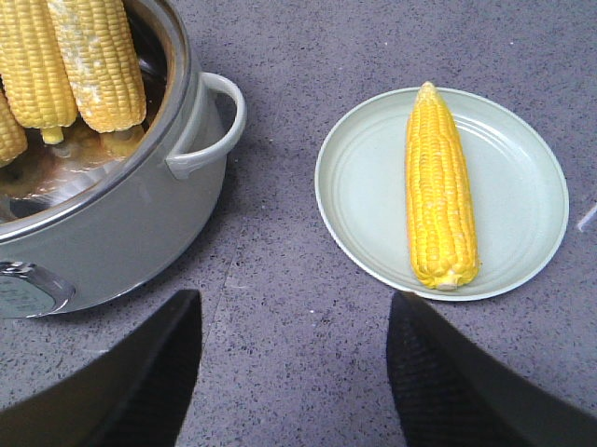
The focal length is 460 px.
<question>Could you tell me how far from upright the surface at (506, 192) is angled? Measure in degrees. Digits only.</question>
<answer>77</answer>
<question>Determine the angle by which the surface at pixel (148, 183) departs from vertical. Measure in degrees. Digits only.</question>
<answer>4</answer>
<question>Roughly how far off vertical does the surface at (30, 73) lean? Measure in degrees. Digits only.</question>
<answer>42</answer>
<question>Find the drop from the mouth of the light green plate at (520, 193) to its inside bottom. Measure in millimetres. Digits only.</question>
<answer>21</answer>
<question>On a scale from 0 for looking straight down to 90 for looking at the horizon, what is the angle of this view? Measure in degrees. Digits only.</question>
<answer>27</answer>
